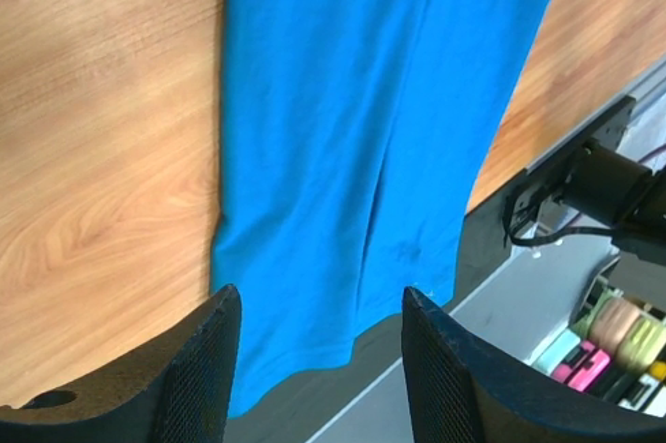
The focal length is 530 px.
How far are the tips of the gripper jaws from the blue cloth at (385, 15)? 147 mm
